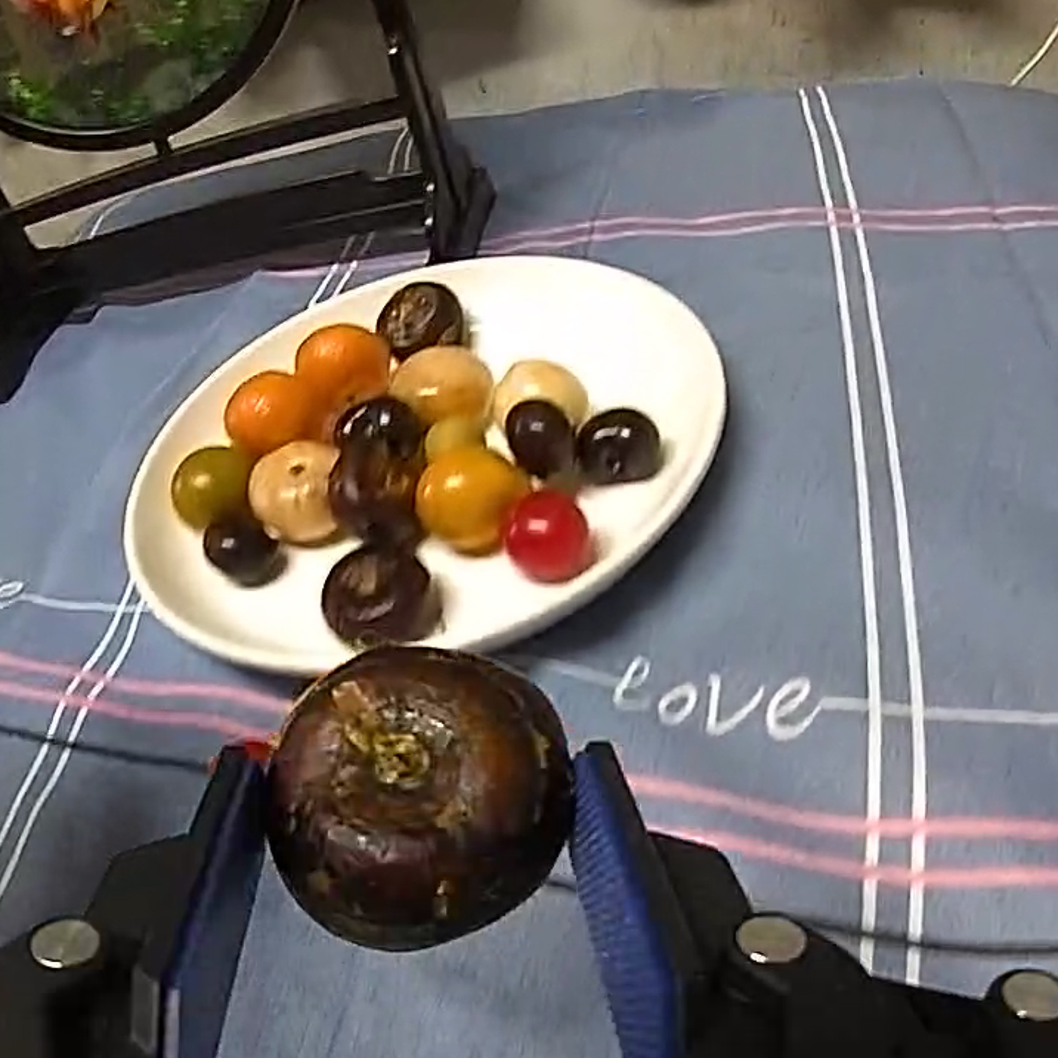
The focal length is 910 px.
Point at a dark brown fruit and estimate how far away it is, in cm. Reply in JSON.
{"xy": [421, 817], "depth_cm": 10.9}
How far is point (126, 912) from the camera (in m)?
0.081
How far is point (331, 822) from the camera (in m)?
0.110
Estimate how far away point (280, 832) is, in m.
0.113
